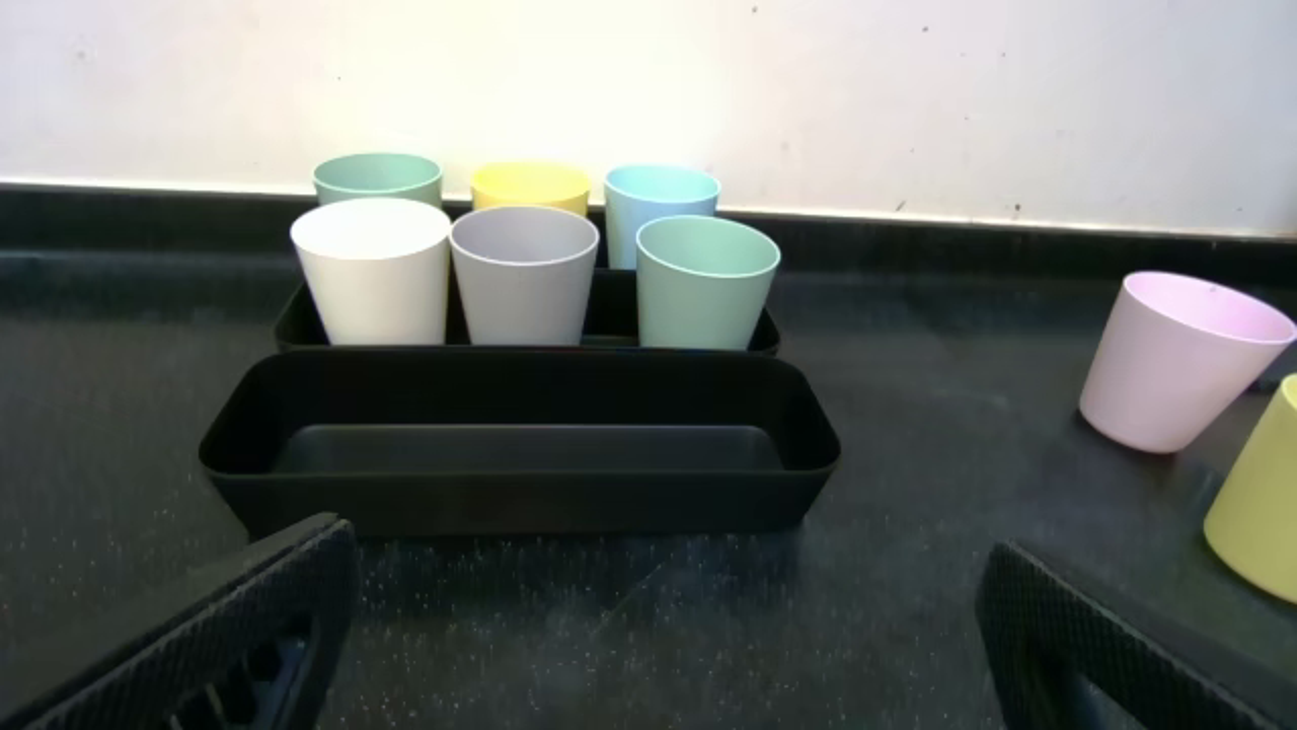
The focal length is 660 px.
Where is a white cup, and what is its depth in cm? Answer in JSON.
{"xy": [367, 240], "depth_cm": 35.1}
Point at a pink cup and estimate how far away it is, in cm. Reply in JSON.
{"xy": [1196, 337], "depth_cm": 32.2}
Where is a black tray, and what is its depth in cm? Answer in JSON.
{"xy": [456, 439], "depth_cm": 32.7}
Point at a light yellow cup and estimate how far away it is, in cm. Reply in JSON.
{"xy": [538, 175], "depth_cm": 43.0}
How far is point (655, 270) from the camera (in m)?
0.330
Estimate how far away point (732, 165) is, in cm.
47.1
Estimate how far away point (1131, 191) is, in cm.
52.0
